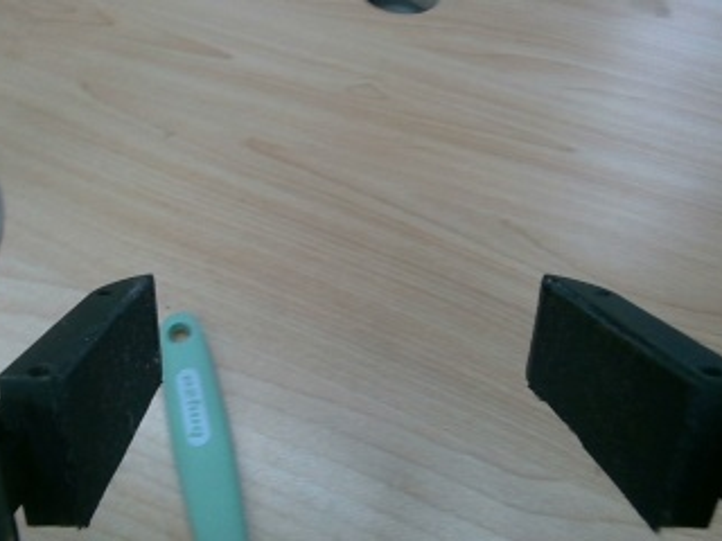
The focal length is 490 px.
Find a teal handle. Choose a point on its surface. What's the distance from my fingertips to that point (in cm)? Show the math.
Where the fingertips would meet: pixel (342, 298), depth ≈ 11.2 cm
Teal handle: pixel (197, 413), depth ≈ 14.8 cm
Forward = object depth − fingertip depth = 14.8 − 11.2 = 3.6 cm
Right of the fingertips ≈ -4.1 cm
Down from the fingertips ≈ 3.7 cm
Total distance = √(forward² + right² + down²) = √(3.6² + (-4.1)² + 3.7²) = 6.6 cm
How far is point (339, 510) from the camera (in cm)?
14.3
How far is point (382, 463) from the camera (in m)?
0.151
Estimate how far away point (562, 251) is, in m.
0.197
